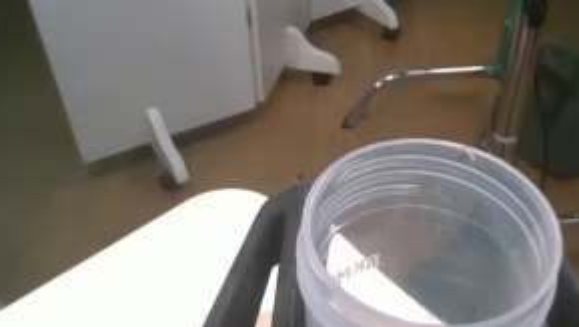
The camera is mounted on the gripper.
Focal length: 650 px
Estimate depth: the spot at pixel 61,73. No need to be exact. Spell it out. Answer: four feet
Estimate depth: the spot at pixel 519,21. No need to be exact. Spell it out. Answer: three feet
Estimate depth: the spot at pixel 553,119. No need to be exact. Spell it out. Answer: four feet
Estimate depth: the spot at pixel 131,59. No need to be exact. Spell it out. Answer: four feet
